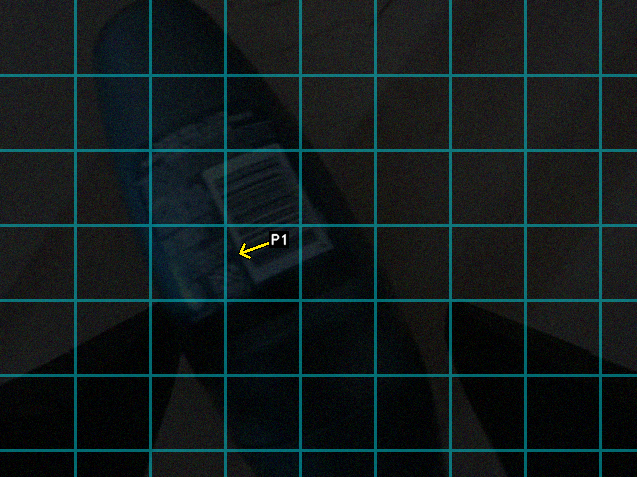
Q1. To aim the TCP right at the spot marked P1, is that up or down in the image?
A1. up

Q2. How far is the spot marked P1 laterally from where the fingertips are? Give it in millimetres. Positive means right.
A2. -16

